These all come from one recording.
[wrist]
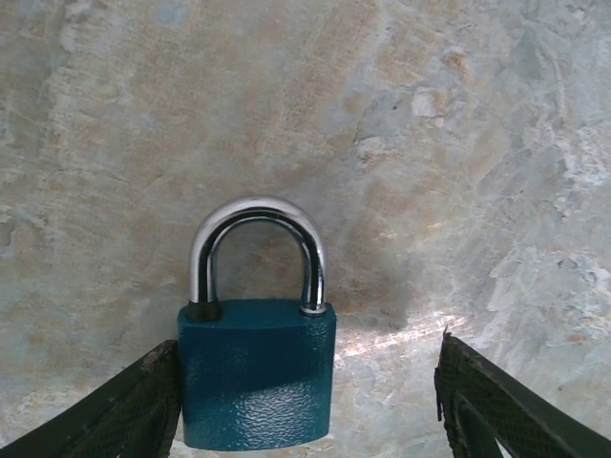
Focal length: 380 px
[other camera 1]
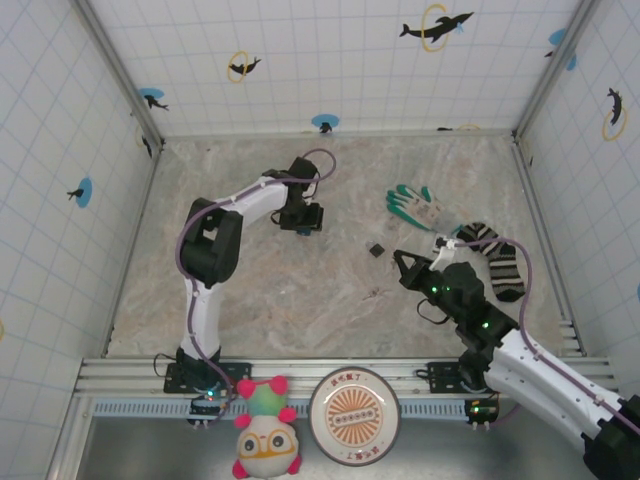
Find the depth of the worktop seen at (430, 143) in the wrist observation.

Around 9.3 cm.

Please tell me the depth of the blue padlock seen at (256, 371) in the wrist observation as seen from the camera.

Around 8.3 cm.

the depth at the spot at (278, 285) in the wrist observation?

Around 9.7 cm.

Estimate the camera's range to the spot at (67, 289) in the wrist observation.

Around 8.8 cm.

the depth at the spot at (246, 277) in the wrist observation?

Around 9.5 cm.

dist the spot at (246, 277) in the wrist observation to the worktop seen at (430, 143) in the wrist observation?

Around 5.7 cm.

